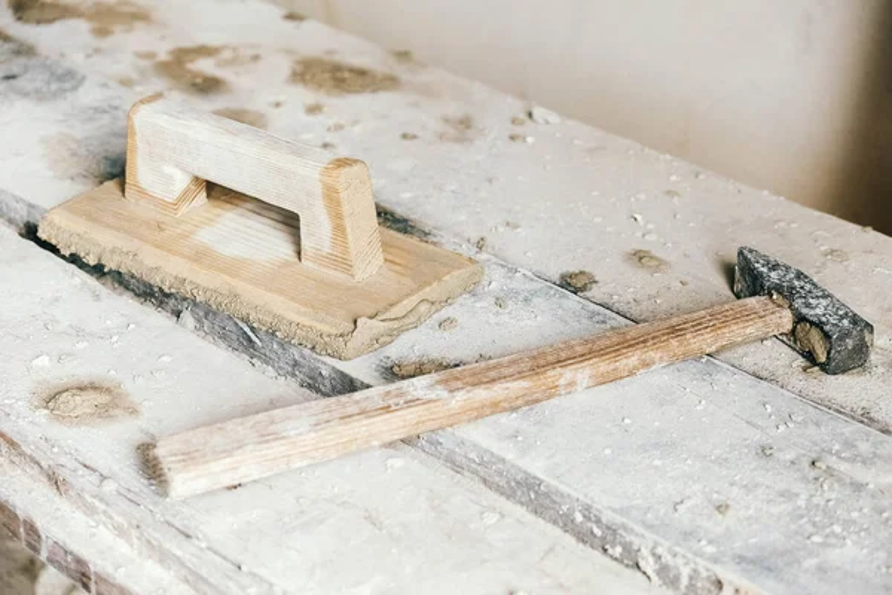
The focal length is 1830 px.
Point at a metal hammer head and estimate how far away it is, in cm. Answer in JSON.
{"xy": [808, 311], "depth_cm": 77.3}
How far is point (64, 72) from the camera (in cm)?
98.7
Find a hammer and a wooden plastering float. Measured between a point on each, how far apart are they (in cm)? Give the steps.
Hammer: at (518, 378), depth ≈ 72.6 cm
Wooden plastering float: at (259, 234), depth ≈ 81.5 cm
Difference across the image ≈ 12.7 cm
Depth difference = 81.5 - 72.6 = 8.9 cm
Distance = √(difference across the image² + depth difference²) = √(12.7² + 8.9²) = 15.5 cm
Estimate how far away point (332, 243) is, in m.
0.781
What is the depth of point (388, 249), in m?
0.813
